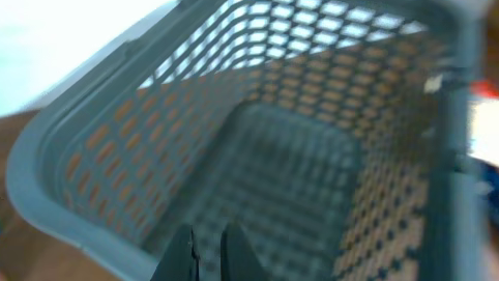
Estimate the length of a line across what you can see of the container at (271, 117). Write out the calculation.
Actual size ≈ 32.3 cm
Edges: (23, 132), (466, 132)
Size in pixels = 466 - 23 = 443 px
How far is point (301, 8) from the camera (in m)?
0.457
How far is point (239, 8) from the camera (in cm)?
47.7
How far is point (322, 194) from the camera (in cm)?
49.2
